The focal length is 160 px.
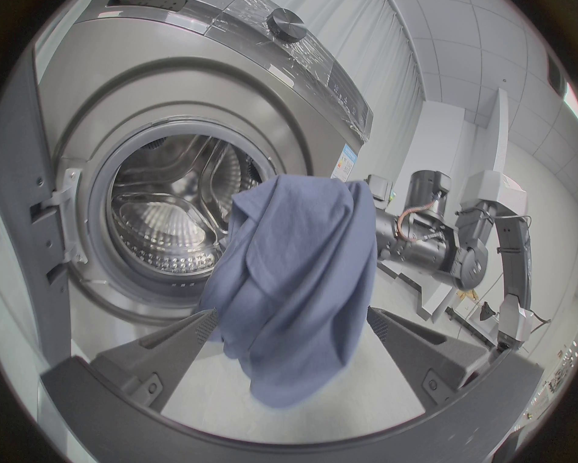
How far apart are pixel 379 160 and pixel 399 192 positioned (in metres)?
0.907

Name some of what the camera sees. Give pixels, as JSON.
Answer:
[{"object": "garment", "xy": [294, 284]}]

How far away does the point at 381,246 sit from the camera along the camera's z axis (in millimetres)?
165

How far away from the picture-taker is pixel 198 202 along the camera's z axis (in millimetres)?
460

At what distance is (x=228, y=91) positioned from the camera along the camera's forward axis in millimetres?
151

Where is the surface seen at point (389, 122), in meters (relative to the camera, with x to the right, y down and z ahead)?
(1.088, -1.179, 1.316)

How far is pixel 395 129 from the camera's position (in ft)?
4.769

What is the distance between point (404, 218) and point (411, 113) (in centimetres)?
272.5

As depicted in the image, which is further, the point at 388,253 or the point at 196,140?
the point at 196,140

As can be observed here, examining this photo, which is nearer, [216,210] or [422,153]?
[216,210]

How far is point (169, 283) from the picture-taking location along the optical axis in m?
0.274

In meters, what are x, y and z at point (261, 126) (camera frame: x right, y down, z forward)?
(-0.040, -0.153, 0.201)

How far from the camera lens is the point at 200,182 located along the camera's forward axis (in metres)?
0.428

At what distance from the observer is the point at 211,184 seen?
0.457 metres

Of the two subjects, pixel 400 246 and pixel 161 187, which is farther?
pixel 161 187

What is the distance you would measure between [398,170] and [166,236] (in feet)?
9.057

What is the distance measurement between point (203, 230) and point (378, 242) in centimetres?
53.7

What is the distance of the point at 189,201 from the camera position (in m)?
0.442
